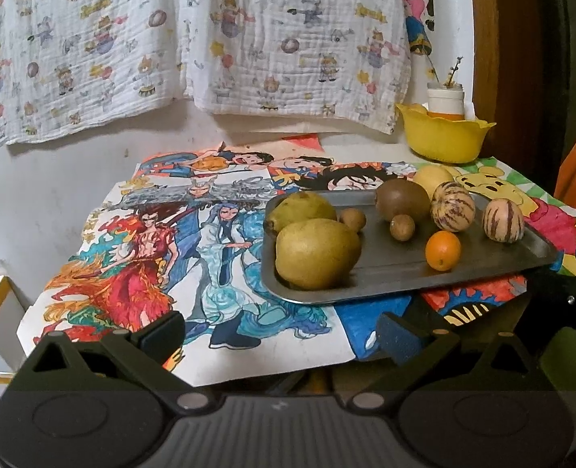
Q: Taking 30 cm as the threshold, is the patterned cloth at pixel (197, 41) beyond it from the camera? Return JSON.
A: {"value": true}
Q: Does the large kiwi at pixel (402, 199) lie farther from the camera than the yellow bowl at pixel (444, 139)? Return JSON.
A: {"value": false}
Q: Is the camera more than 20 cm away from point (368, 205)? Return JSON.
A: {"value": true}
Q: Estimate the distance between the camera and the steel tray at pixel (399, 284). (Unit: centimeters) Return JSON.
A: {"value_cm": 21.0}
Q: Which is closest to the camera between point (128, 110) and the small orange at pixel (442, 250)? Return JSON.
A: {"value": "small orange at pixel (442, 250)"}
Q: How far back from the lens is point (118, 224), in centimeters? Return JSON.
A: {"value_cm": 31.0}
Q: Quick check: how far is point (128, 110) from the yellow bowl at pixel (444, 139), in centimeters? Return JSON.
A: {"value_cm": 60.9}
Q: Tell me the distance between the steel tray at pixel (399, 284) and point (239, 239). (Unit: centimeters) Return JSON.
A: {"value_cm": 16.6}
